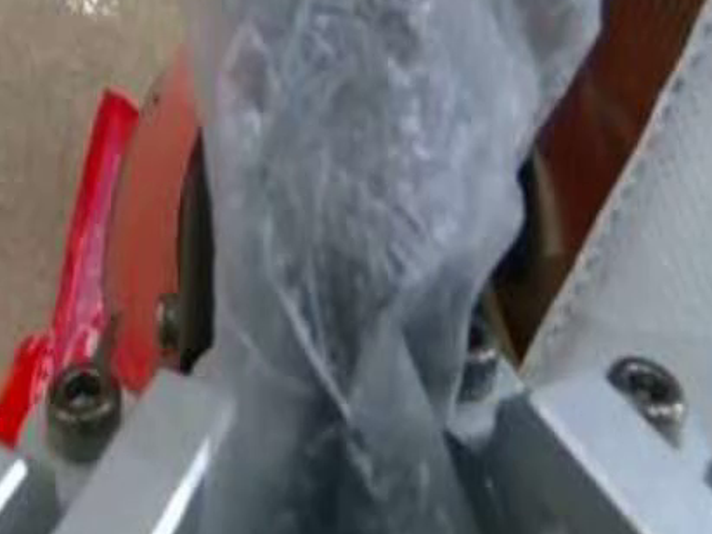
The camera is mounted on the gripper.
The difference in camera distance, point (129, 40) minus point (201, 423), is 0.405 meters.
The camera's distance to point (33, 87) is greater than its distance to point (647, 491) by 0.375 meters.
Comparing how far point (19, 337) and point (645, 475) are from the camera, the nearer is point (645, 475).
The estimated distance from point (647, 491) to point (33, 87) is 0.439 meters.
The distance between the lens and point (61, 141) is 0.461 meters.
